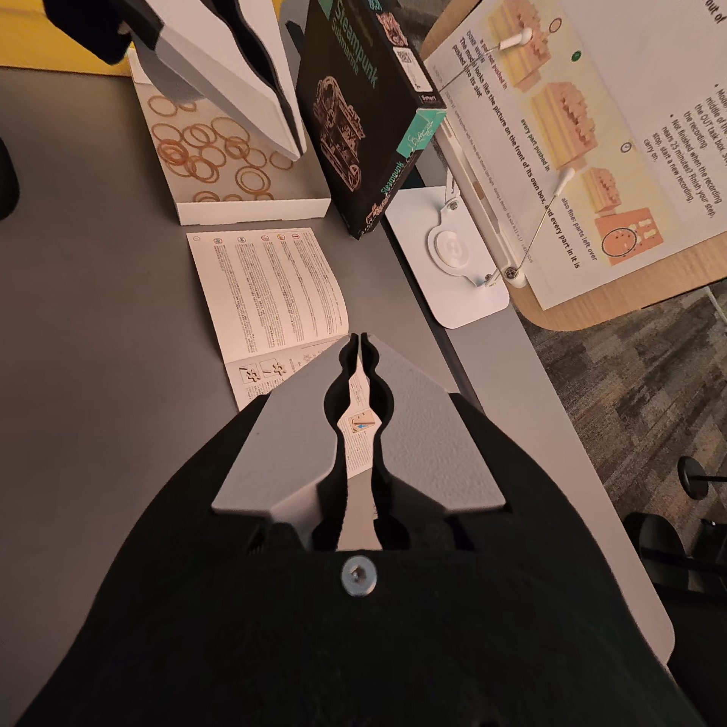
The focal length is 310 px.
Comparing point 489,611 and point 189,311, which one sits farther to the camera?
point 189,311

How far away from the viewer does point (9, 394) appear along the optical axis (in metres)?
0.237

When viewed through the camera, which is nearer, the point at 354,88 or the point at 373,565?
the point at 373,565

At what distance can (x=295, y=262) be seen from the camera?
0.354 meters

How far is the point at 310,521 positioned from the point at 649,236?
0.327 m

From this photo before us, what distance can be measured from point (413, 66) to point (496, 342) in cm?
34.1

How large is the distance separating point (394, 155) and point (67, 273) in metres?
0.318

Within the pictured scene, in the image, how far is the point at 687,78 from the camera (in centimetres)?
21.4

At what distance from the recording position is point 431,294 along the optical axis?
0.432m

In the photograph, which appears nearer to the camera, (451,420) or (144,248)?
(451,420)

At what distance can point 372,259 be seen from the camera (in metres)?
0.411

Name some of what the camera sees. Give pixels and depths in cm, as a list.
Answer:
- dark kit box (365,118): 30.5 cm
- shallow white tray (251,204): 32.9 cm
- open instruction leaflet (271,287): 32.9 cm

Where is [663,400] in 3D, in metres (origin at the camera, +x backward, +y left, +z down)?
(-1.943, -1.912, 0.233)

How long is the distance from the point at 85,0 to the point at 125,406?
0.250 meters

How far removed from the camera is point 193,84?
0.413 ft

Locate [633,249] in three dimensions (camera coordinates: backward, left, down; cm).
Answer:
(-25.1, -22.2, -9.4)

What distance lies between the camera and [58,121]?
11.87 inches

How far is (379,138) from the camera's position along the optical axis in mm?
299
